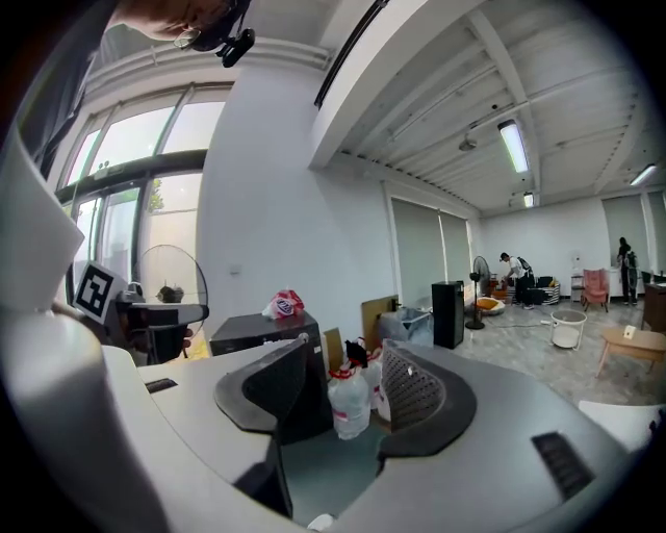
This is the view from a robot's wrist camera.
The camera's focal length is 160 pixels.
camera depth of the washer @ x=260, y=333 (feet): 2.4
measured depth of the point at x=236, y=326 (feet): 2.8
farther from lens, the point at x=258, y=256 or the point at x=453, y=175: point at x=453, y=175
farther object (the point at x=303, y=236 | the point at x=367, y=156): point at x=367, y=156
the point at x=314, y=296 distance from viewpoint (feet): 5.5
